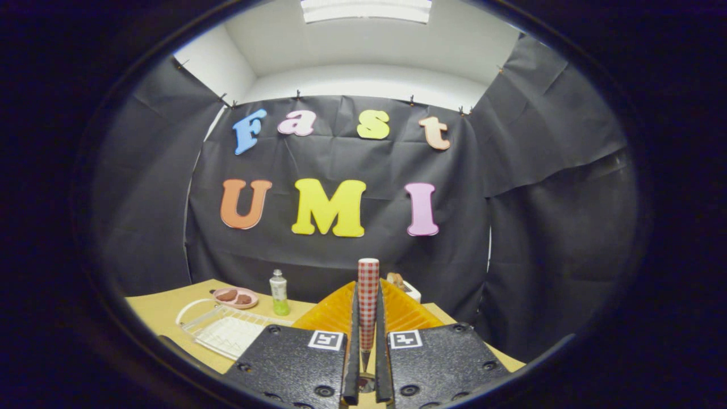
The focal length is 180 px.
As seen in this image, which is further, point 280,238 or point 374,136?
point 374,136

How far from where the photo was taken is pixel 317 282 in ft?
2.473

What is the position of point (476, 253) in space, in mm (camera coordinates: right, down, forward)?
(570, 266, 823)

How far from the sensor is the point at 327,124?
0.914 meters

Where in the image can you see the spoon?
(368, 300)

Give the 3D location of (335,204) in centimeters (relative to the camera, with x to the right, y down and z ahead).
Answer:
(-15.5, -2.7, 84.5)

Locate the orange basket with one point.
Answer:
(334, 312)

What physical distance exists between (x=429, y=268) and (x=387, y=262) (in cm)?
21.8

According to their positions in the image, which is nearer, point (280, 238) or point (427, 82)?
point (280, 238)

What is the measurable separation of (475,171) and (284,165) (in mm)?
1062

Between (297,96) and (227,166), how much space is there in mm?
678

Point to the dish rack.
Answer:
(221, 332)

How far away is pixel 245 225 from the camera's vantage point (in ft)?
2.475

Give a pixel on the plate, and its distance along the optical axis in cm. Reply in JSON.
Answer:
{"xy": [235, 296], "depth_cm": 52.2}

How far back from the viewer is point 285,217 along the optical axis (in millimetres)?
800

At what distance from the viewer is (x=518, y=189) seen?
649 mm

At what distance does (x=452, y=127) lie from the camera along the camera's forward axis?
3.245 ft

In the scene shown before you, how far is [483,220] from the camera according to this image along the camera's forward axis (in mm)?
859

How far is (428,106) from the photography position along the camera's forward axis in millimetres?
1019

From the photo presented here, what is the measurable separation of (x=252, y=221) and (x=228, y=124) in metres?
0.830

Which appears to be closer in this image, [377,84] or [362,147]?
[362,147]
